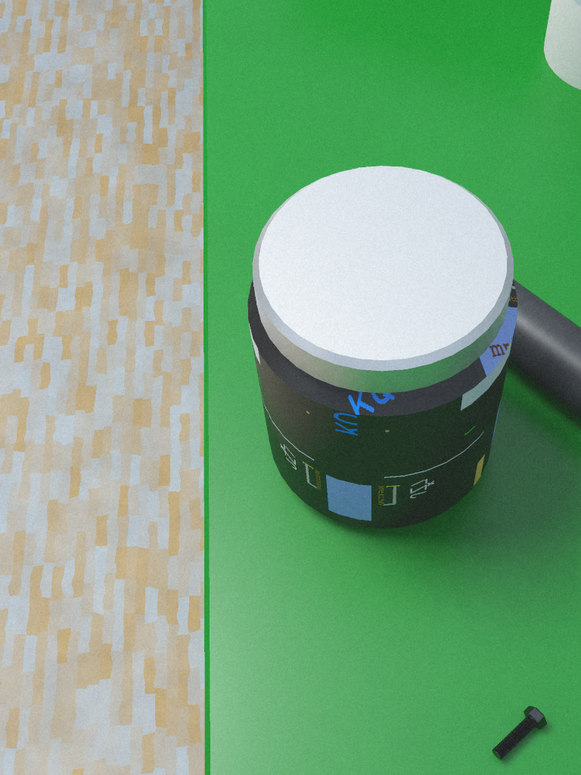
Tell me the distance from the viewpoint to the bolt at (520, 731). Report lengths in centimetres.

31.0 centimetres

I want to know how far the bolt at (520, 731) is from the jar at (382, 342). Report lengths in centimetres.

12.8 centimetres

Which is more close to camera, the surface at (347, 418) or the surface at (517, 241)?

the surface at (347, 418)

